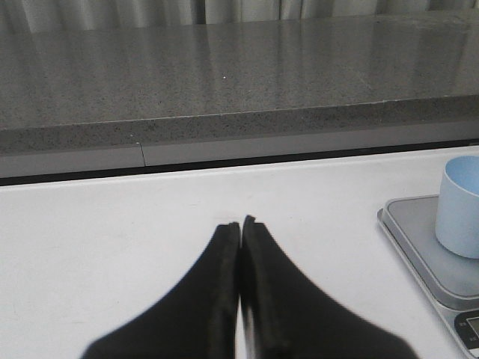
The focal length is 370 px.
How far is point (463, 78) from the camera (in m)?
0.621
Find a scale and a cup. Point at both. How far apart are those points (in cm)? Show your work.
Scale: at (446, 276), depth ~ 34.8 cm
Cup: at (458, 206), depth ~ 33.8 cm
Offset in the image plane ~ 6.8 cm
Depth offset = 34.8 - 33.8 = 1.0 cm
Total distance = sqrt(offset in the image plane**2 + depth offset**2) = sqrt(6.8**2 + 1.0**2) = 6.9 cm
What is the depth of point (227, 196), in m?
0.528
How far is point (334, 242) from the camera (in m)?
0.444
